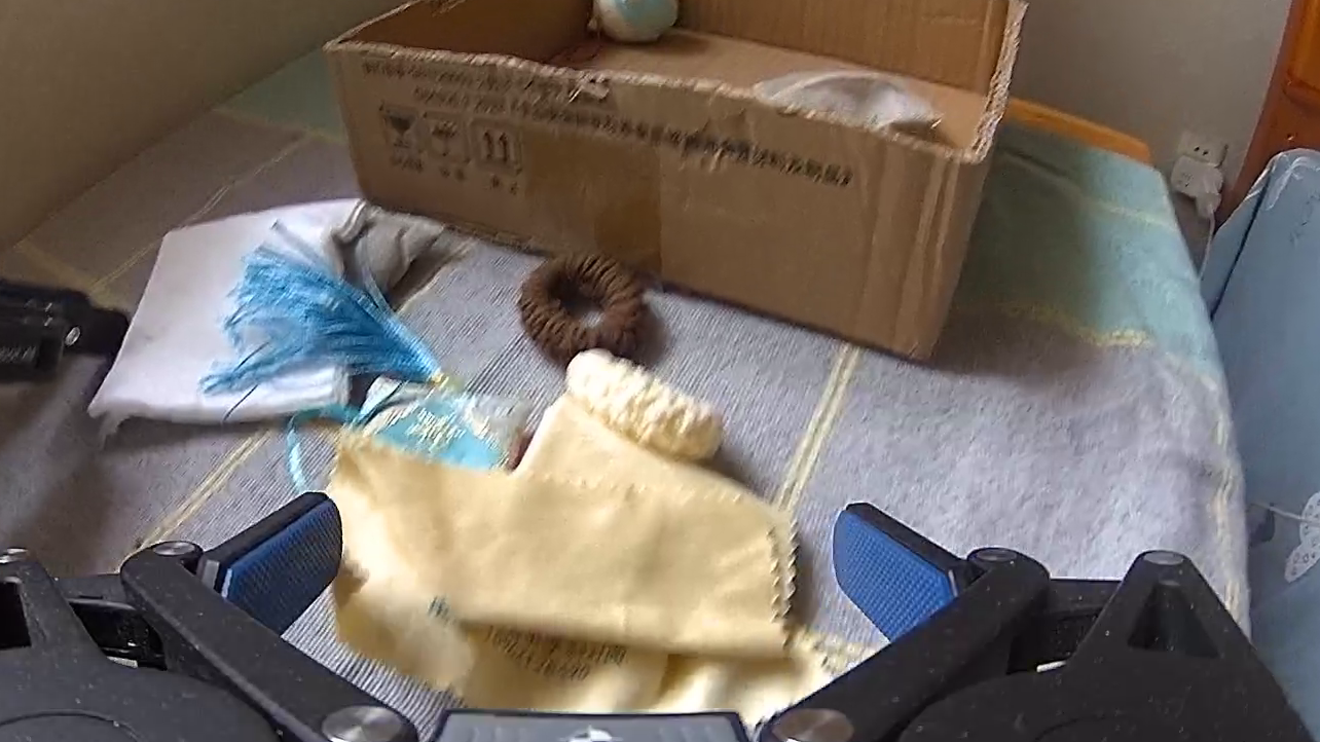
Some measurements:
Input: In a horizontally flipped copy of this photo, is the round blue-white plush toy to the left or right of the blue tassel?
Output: left
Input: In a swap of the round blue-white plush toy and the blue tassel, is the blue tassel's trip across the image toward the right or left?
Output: right
